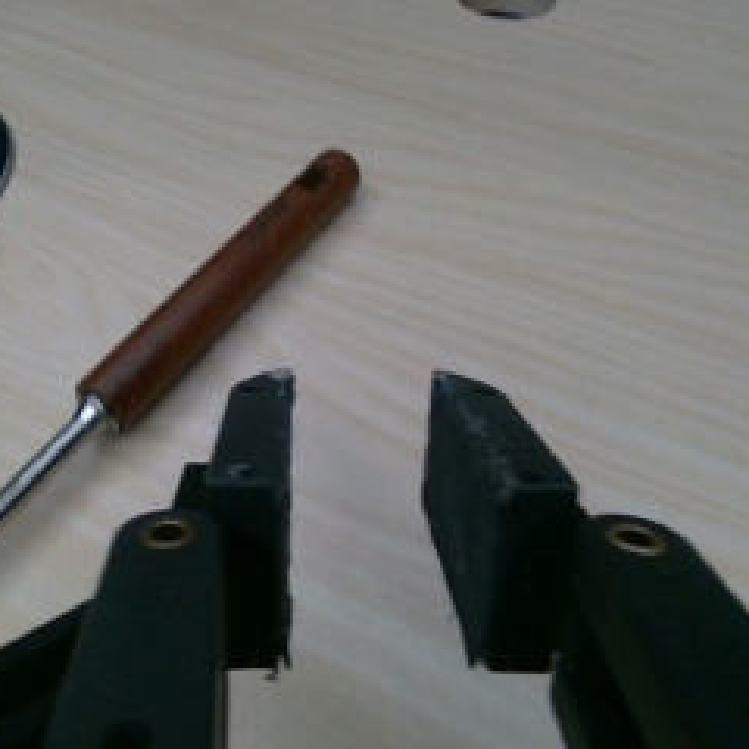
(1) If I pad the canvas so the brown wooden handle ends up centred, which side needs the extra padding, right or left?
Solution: Left.
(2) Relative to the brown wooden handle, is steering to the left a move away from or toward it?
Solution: Toward.
